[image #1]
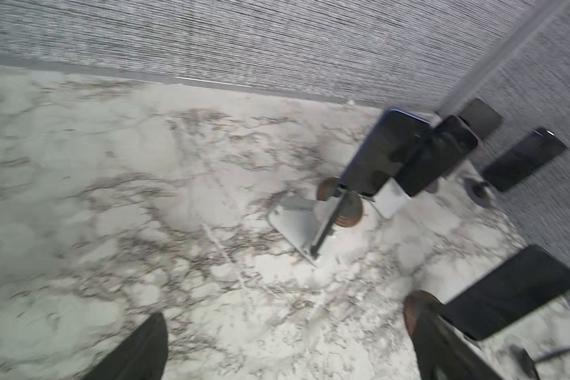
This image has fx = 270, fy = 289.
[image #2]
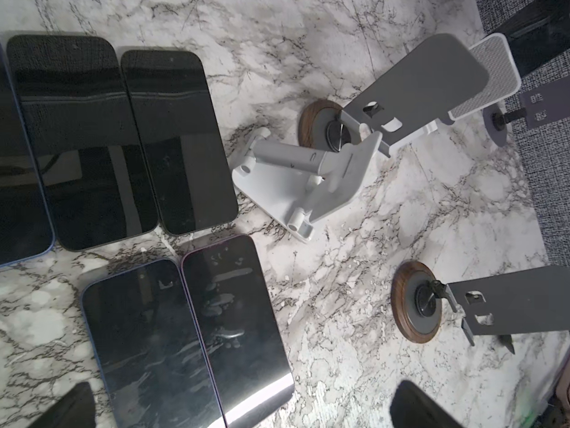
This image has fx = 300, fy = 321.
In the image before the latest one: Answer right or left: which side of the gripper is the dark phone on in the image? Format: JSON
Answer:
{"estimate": "right"}
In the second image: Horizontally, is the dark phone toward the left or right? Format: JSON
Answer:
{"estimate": "left"}
